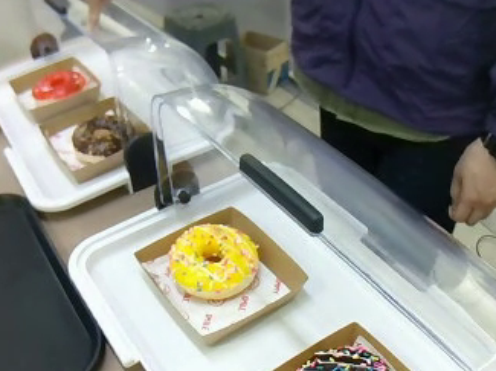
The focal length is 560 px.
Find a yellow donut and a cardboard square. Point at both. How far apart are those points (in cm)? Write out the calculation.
Yellow donut: pixel (212, 260), depth ~ 59.7 cm
Cardboard square: pixel (273, 257), depth ~ 59.7 cm
Difference in the image plane ~ 6.6 cm
Depth difference = 59.7 - 59.7 = 0.0 cm
Total distance = sqrt(difference in the image plane**2 + depth difference**2) = sqrt(6.6**2 + 0.0**2) = 6.6 cm
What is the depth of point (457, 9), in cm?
51.9
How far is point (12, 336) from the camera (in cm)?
57.6
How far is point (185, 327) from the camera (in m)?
0.563
